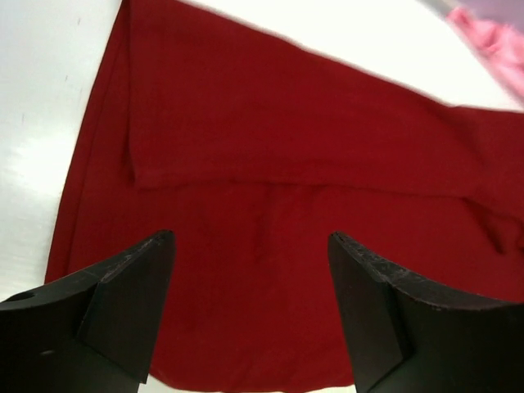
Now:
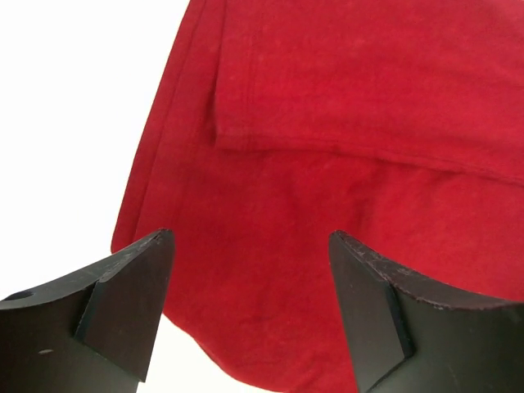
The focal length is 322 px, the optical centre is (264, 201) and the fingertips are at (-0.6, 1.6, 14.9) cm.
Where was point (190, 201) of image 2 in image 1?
[115, 235]
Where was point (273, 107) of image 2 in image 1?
[180, 150]
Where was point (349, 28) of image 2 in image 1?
[229, 87]
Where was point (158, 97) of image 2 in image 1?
[77, 152]
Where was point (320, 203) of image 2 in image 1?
[227, 223]
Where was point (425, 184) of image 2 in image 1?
[304, 197]
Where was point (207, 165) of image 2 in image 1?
[127, 204]
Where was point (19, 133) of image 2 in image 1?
out of view
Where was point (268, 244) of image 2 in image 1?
[189, 264]
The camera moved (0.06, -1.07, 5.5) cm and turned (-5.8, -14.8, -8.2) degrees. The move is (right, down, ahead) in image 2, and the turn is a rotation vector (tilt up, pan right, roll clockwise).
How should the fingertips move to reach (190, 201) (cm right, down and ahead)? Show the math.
Same point in image 1: (115, 235)
Lens distortion: small, but the shift is too small to rely on once the turn is undone
Depth: about 21.3 cm
Right of the camera = (x - centre x) * depth / focal length = (190 - 264) * 21.3 / 322 = -4.9 cm
Down from the camera = (y - centre y) * depth / focal length = (201 - 201) * 21.3 / 322 = 0.0 cm
Offset = (right, down, depth) - fingertips = (-4.9, 0.0, 21.3) - (-0.6, 1.6, 14.9) = (-4.3, -1.6, 6.4) cm
If I closed now, would that point be between the fingertips? no
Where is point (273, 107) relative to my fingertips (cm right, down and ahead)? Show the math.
Same point in image 1: (180, 150)
Lens distortion: small
Without the rotation = (180, 150) rotated by (5.8, 14.8, 8.2) degrees = (274, 112)
Shift in y = 112 - 107 = 5 px, too small to triangulate
Depth: about 21.4 cm
Right of the camera = (x - centre x) * depth / focal length = (273 - 264) * 21.4 / 322 = 0.6 cm
Down from the camera = (y - centre y) * depth / focal length = (107 - 201) * 21.4 / 322 = -6.2 cm
Offset = (right, down, depth) - fingertips = (0.6, -6.2, 21.4) - (-0.6, 1.6, 14.9) = (1.2, -7.8, 6.5) cm
If I closed now, would that point be between the fingertips? no
